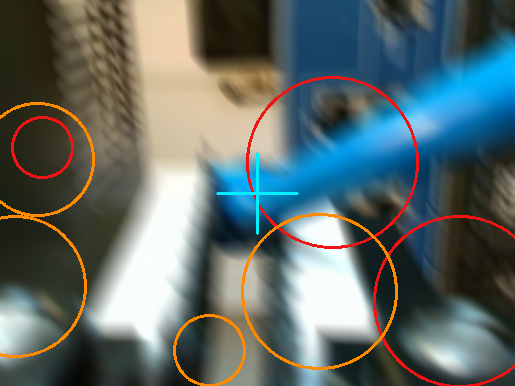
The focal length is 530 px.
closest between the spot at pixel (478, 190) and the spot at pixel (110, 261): spot at pixel (110, 261)
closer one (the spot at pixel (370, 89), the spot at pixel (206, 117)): spot at pixel (370, 89)
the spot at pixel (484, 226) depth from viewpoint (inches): 5.9
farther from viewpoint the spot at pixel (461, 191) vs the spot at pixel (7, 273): spot at pixel (7, 273)
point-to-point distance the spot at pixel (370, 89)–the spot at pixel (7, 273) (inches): 9.3
